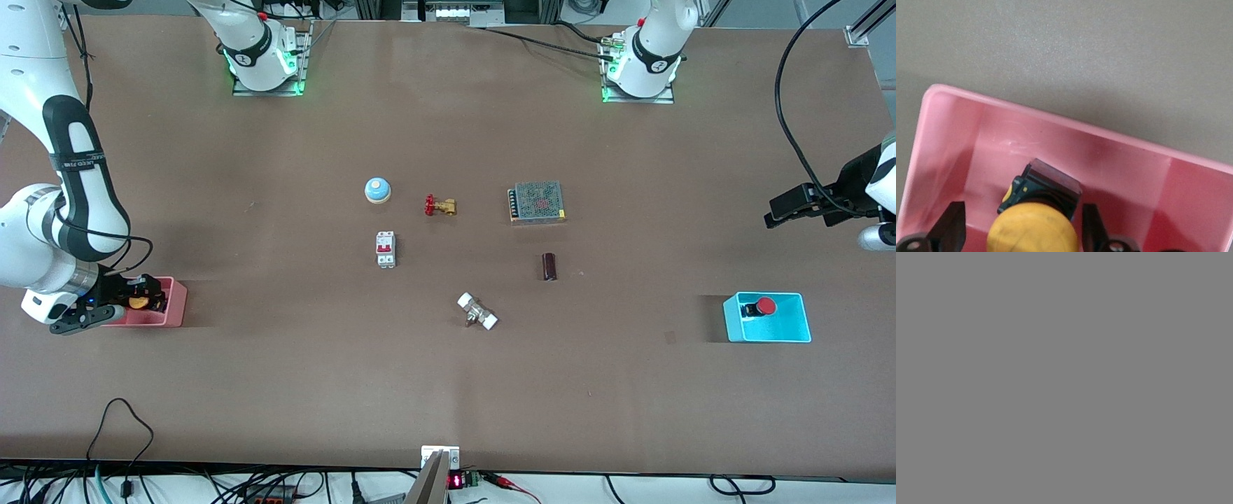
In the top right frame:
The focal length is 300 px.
Is the button near (1032,244) out past 2.3 in from the camera? Yes or no? yes
Distance from the spot at (963,151) to the button near (1032,244)? (in inches) A rough figure will do. 3
Which one's further back, the spot at (1113,86) or the spot at (925,203)? spot at (1113,86)
Is the spot at (1211,247) set back farther from the camera than the spot at (1129,117)? Yes or no? no
From where the camera stands, is the spot at (1060,200) or the spot at (984,193) closer? spot at (1060,200)
I'd like the distance from the camera to the spot at (963,151). (in inches) A rough figure will do. 7
Can you estimate how far the spot at (1129,117) is from the spot at (1113,86)? (in inches) A rough figure will do. 1
